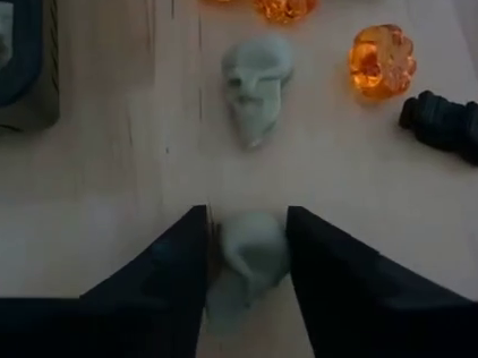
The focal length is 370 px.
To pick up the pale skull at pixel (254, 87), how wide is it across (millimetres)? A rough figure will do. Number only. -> 17
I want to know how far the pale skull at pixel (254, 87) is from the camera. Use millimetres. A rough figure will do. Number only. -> 103
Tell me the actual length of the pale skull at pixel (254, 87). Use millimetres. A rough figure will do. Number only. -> 29
